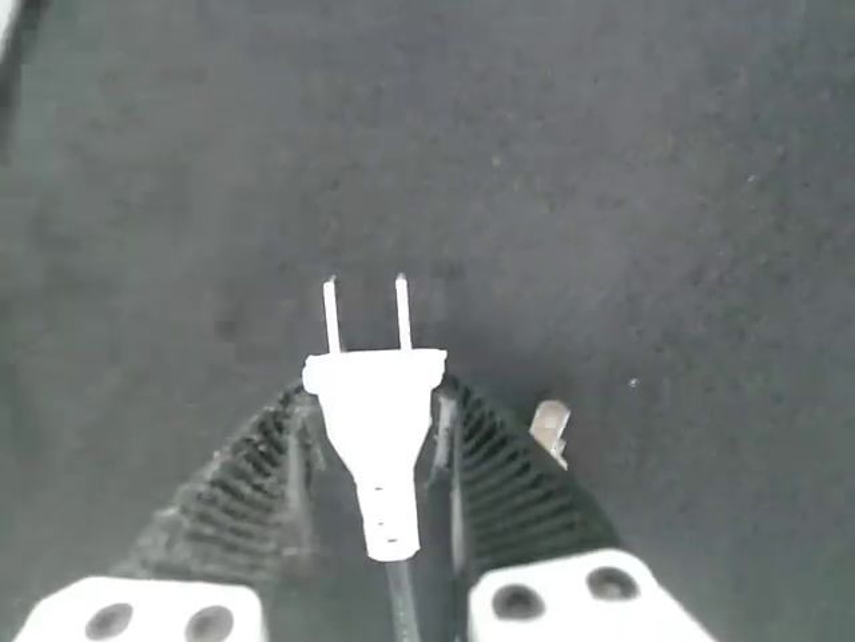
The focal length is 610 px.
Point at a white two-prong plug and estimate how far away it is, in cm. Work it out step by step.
Location: (374, 416)
Opposite edges: (320, 407), (431, 424)
Size in pixels = sqrt((431 - 320)^2 + (424 - 407)^2) = 112 px
Physical size: about 2.1 cm
Depth = focal length * physical size / size in pixels = 610 * 2.1 / 112 = 11.4 cm
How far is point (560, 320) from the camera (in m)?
0.138
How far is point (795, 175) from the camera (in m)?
0.132
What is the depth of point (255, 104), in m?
0.119
